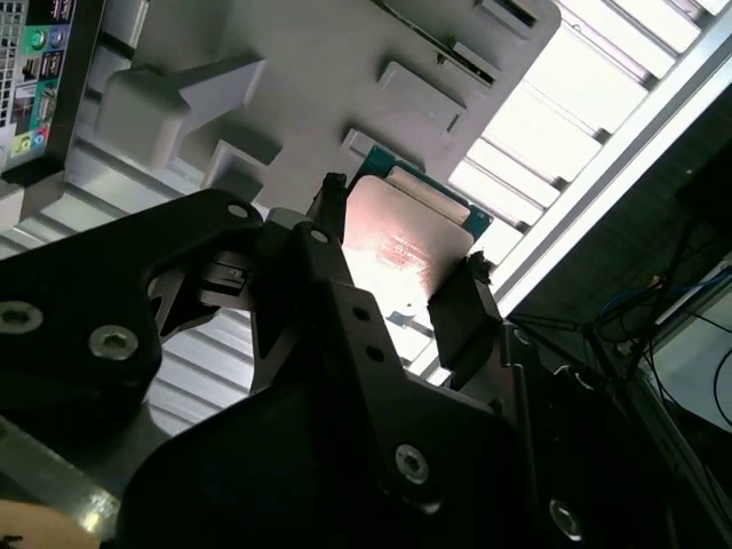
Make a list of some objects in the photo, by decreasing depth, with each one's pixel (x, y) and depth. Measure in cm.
1. black cable: [551, 323], 132.9 cm
2. gray plastic panel: [326, 60], 28.3 cm
3. gray plastic panel: [411, 89], 27.8 cm

